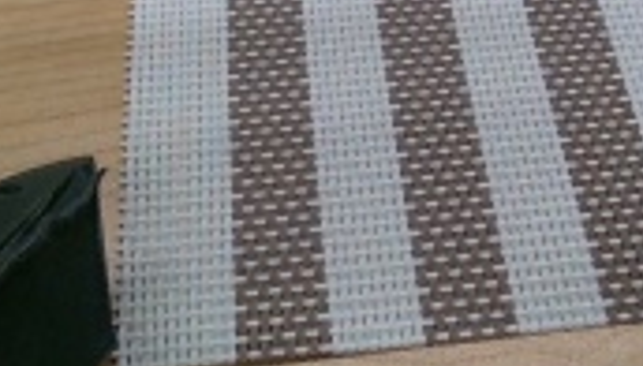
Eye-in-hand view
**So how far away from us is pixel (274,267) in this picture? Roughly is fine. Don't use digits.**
Ten centimetres.

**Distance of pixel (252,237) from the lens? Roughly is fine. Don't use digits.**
Eleven centimetres.

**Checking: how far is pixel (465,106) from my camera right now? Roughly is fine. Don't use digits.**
Eleven centimetres.

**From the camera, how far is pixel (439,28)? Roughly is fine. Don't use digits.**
Twelve centimetres.

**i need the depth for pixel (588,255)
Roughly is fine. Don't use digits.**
Ten centimetres.

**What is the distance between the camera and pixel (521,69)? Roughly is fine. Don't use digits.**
Twelve centimetres.

